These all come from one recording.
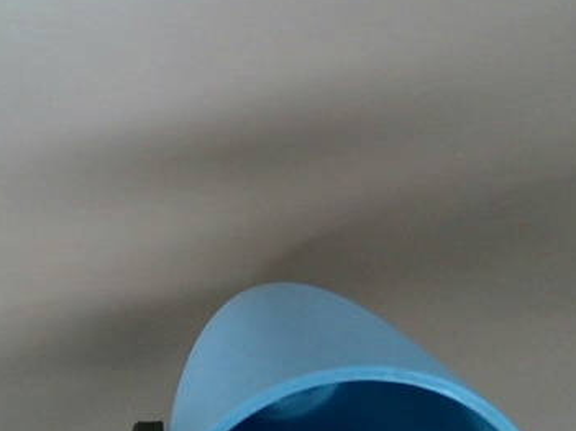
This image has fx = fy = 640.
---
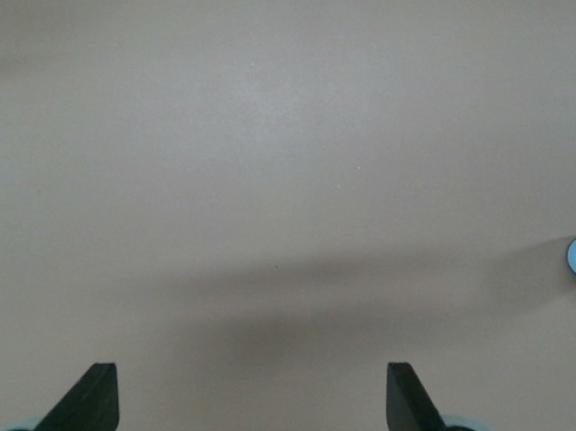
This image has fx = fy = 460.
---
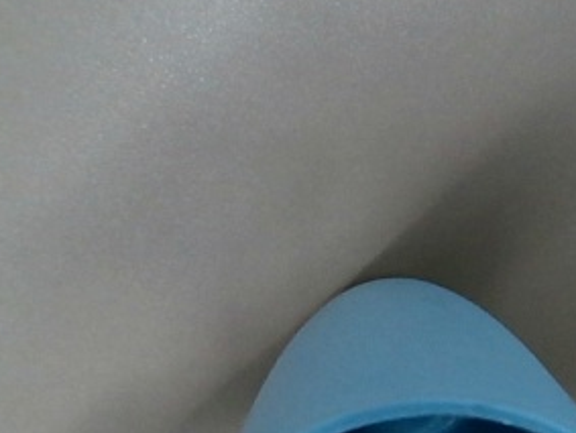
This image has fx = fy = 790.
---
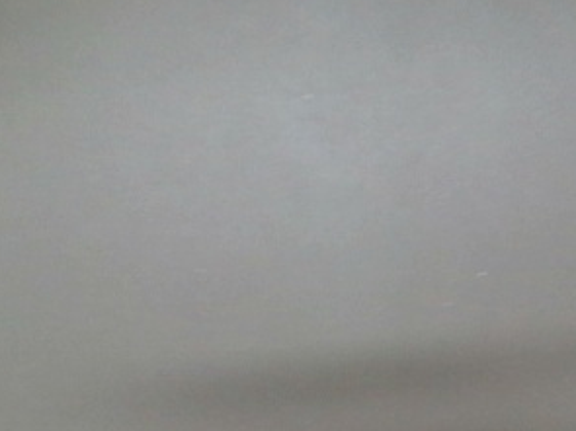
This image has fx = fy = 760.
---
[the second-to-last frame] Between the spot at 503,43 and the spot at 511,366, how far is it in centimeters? 8.5
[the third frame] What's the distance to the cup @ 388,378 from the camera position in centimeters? 14.1
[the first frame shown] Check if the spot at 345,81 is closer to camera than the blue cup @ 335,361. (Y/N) N.
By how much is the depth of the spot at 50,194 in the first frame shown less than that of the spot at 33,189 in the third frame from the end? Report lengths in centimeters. 28.2
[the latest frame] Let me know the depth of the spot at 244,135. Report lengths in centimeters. 54.3
